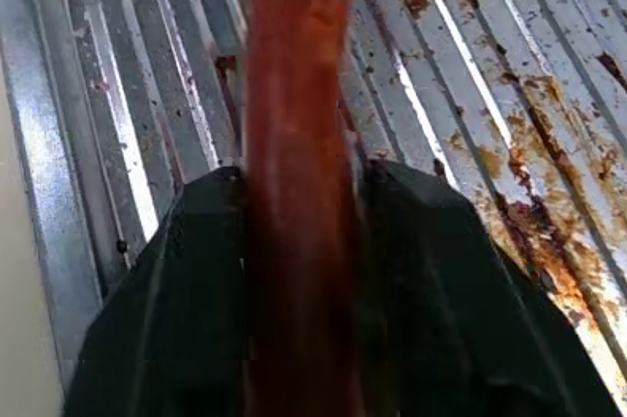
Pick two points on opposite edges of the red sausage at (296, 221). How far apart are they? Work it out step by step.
Physical size ~ 1.6 cm
Edge pixels: (250, 221), (357, 221)
Size in pixels = 357 - 250 = 107 px
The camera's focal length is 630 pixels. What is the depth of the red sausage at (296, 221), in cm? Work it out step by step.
Depth = focal length * physical size / size in pixels = 630 * 1.6 / 107 = 9.4 cm
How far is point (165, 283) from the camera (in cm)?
7.0
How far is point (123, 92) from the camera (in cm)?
10.9
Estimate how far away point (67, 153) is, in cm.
10.2
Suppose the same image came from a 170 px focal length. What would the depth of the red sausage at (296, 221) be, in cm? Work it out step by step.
Depth = focal length * physical size / size in pixels = 170 * 1.6 / 107 = 2.5 cm
